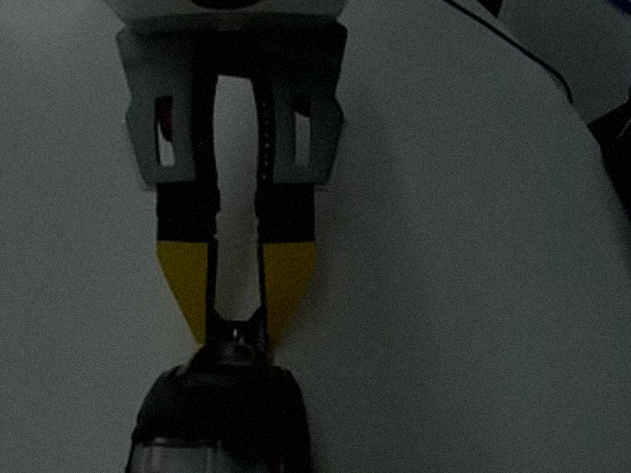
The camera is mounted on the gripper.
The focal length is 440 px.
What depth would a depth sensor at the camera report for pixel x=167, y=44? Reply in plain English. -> The camera is separated from pixel x=167, y=44 by 5.8 inches.
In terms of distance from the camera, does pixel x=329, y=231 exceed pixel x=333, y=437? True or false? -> true
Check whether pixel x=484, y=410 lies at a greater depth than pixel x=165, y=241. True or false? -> true
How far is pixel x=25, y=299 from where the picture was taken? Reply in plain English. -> The distance from the camera to pixel x=25, y=299 is 7.2 inches.
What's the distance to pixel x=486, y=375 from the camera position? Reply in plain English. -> The distance between the lens and pixel x=486, y=375 is 7.6 inches.
